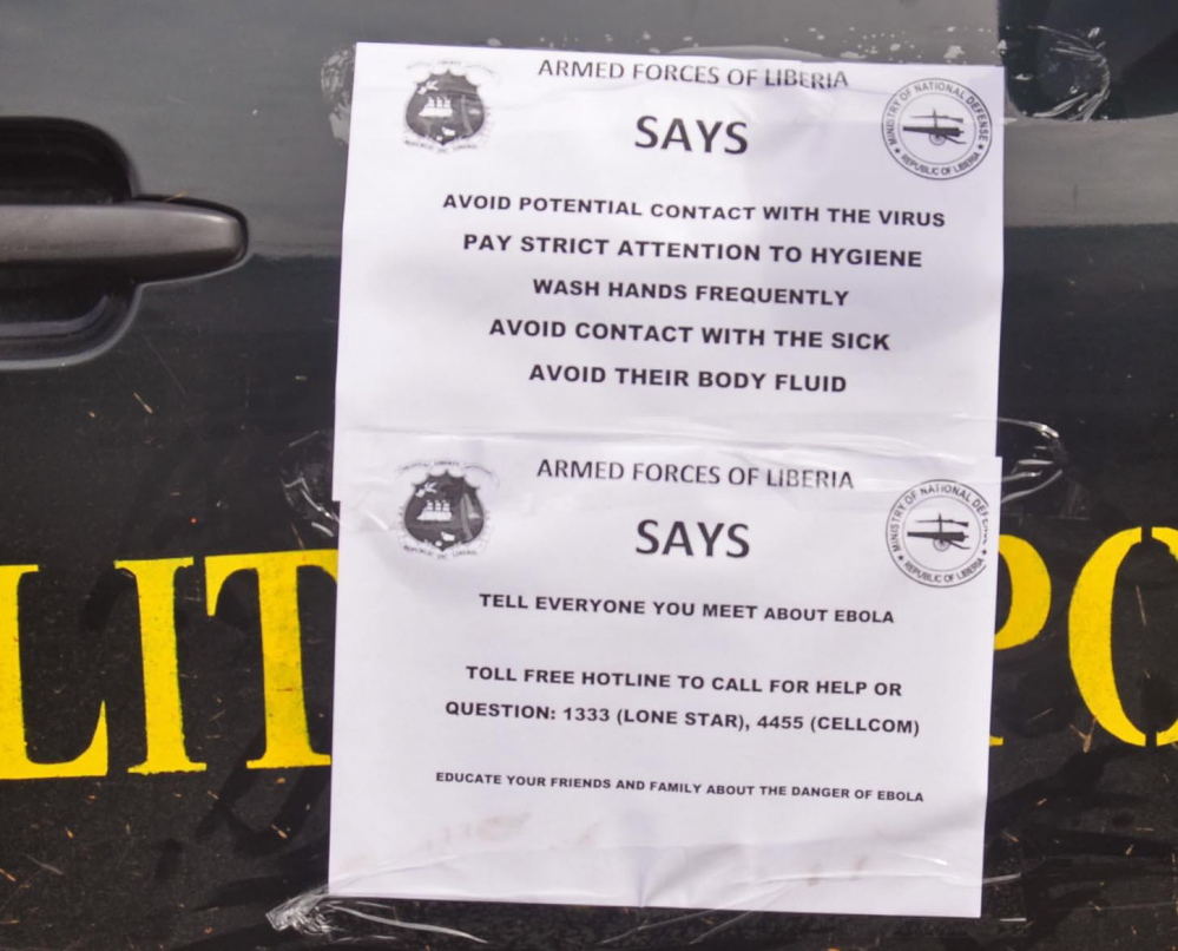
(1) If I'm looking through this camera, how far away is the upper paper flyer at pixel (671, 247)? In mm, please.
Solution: ~617 mm
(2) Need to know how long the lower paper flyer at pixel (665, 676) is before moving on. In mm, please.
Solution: ~288 mm
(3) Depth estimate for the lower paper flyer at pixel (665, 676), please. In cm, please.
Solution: ~62.1 cm
